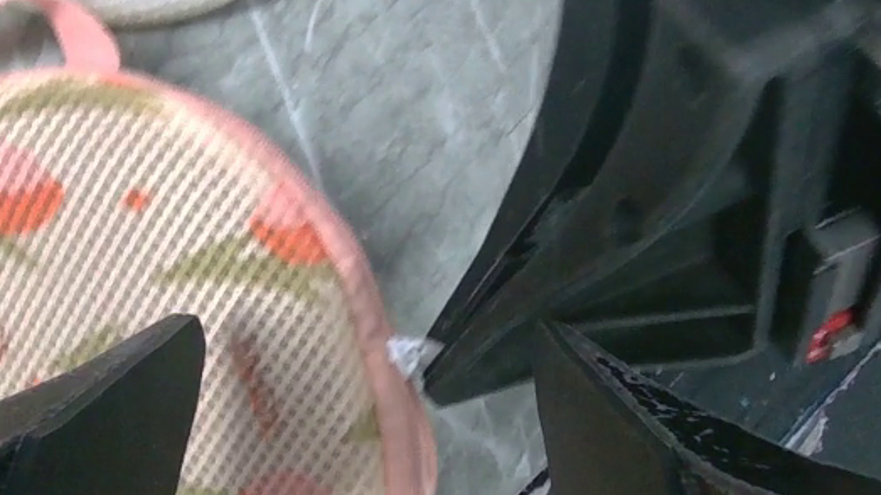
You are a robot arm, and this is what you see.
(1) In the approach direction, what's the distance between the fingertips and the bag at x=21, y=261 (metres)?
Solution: Approx. 0.027 m
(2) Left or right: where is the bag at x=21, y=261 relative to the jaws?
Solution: Left
